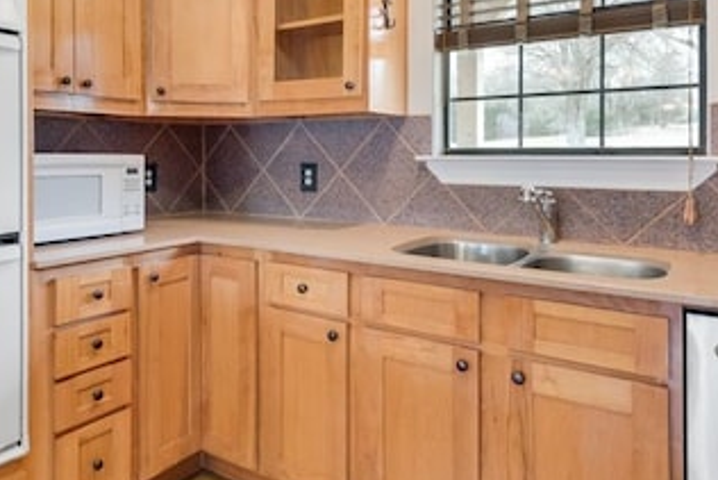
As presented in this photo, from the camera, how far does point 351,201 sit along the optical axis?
8.51 feet

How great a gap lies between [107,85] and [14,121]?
0.64 metres

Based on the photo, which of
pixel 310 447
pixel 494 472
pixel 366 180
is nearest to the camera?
pixel 494 472

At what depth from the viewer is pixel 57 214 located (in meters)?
2.00

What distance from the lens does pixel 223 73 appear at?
2372mm

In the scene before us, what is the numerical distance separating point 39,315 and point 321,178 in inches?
49.9

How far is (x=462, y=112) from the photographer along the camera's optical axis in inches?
93.7

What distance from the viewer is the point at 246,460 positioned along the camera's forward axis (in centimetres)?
227

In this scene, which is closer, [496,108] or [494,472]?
[494,472]

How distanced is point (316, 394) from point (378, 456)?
10.5 inches

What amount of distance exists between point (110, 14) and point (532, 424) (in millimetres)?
1926

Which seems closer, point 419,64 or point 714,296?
point 714,296

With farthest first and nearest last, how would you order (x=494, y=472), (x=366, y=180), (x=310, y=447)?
(x=366, y=180) > (x=310, y=447) > (x=494, y=472)

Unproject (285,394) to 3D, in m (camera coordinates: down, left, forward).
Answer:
(0.51, 0.26, 2.15)

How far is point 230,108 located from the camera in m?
2.41

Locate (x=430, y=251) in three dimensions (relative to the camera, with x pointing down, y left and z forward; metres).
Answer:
(0.03, -0.25, 2.23)

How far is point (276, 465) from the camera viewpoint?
2205mm

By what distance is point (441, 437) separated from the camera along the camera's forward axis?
6.01ft

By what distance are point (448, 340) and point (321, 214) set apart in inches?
42.2

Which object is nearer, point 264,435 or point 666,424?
point 666,424

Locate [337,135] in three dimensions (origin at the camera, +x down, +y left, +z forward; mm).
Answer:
(-460, 98, 2591)

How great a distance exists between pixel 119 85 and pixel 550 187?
1615 mm

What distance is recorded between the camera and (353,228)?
2.48 metres
